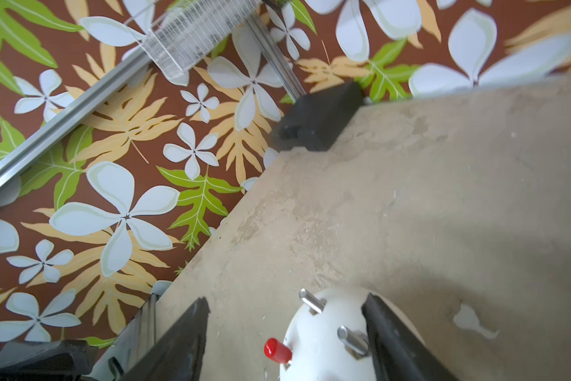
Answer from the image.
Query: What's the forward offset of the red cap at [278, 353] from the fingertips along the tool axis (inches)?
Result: 1.0 inches
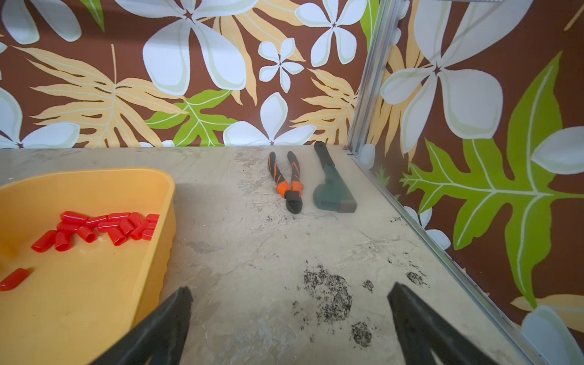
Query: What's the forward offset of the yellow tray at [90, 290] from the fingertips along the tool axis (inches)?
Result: 2.5 inches
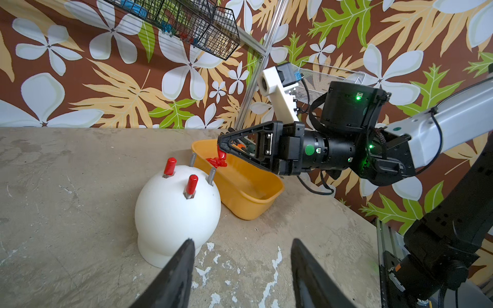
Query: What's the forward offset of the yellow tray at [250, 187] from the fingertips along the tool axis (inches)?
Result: 13.1 inches
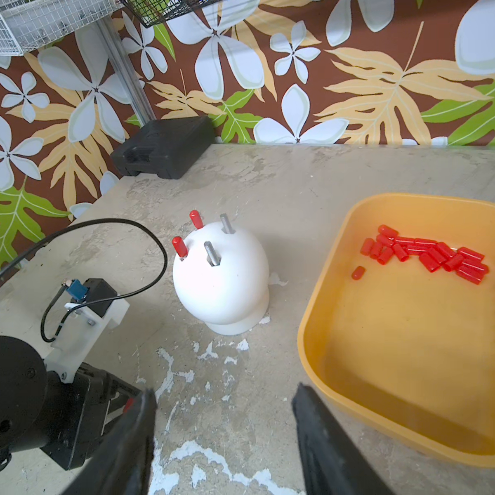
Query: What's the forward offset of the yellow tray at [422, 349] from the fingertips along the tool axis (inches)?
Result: 5.7 inches
